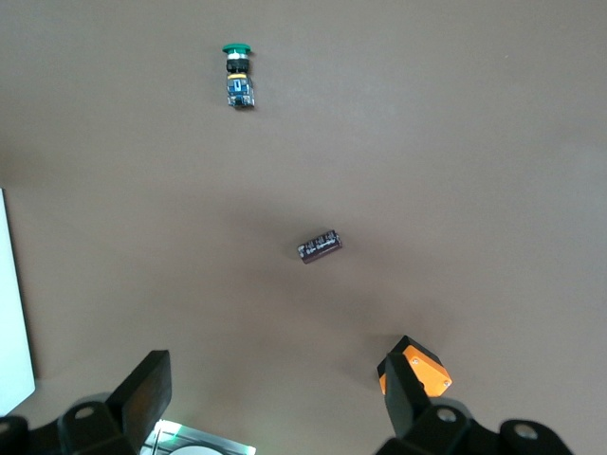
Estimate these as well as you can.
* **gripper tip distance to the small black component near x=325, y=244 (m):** 0.378
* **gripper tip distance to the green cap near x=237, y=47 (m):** 0.440
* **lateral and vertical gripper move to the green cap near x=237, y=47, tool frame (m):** left: 0.075 / up: 0.259
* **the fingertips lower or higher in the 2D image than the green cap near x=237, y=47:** lower
